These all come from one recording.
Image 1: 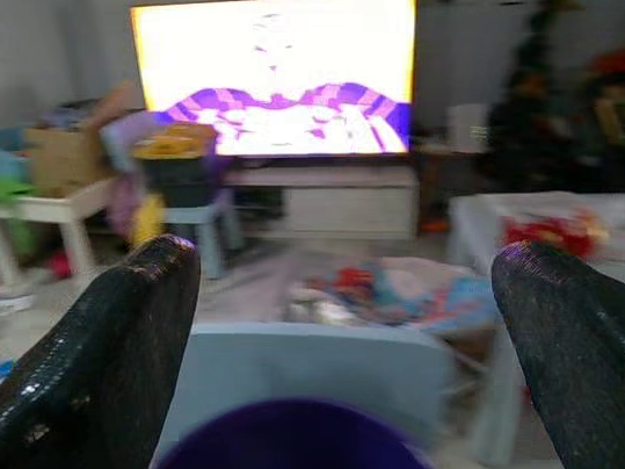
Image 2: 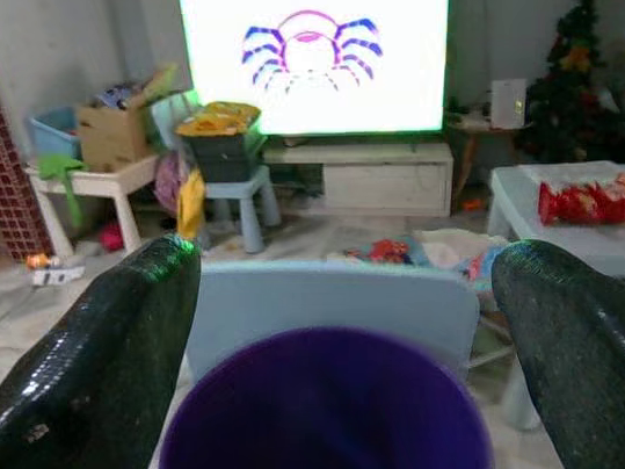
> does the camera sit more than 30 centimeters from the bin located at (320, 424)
Yes.
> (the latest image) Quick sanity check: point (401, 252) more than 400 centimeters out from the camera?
No.
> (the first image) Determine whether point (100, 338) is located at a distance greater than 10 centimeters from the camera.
No.
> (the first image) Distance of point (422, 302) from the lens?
129.4 centimeters.
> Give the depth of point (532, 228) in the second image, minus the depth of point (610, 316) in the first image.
93.2 centimeters.
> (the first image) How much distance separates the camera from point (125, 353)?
6.6 centimeters.
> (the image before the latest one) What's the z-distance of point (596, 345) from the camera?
6.8 centimeters.
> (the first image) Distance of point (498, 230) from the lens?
111.3 centimeters.
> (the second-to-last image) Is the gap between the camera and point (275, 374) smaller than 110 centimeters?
Yes.
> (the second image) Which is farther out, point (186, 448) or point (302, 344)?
Point (302, 344).
